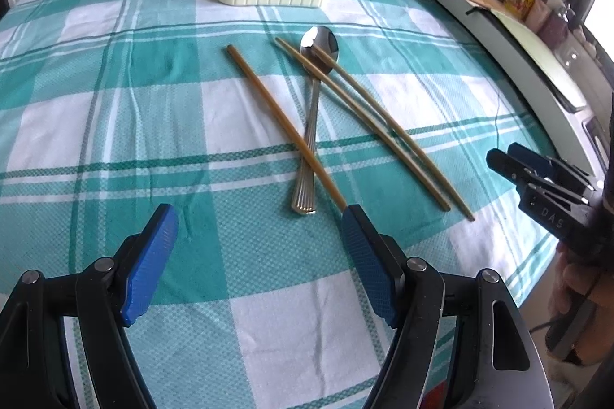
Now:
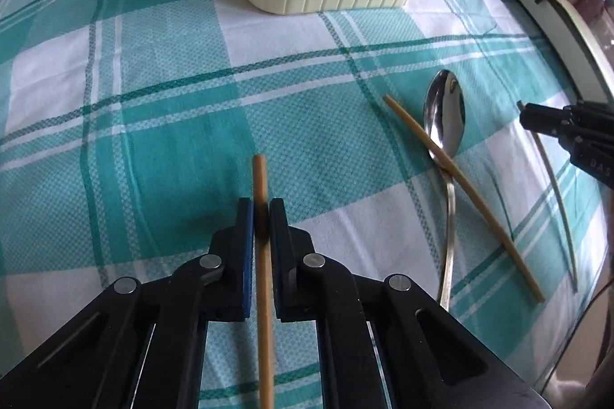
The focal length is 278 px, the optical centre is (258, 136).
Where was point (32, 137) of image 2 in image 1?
[76, 43]
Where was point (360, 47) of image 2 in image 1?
[276, 21]
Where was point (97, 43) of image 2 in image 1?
[126, 9]
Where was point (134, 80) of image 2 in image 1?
[143, 24]
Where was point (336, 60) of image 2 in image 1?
[256, 24]
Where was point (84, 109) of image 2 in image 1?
[112, 33]
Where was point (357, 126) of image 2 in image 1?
[258, 49]
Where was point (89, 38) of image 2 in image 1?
[122, 6]
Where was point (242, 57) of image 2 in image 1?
[203, 20]
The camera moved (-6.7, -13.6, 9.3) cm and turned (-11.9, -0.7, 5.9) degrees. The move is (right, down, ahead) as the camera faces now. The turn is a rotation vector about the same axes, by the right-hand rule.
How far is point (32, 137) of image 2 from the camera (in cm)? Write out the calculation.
In image 1: (76, 43)
Lens distortion: too large to triangulate
Depth ≈ 14.0 cm
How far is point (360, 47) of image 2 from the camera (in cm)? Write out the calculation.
In image 1: (276, 21)
Lens distortion: too large to triangulate
Depth ≈ 18.5 cm
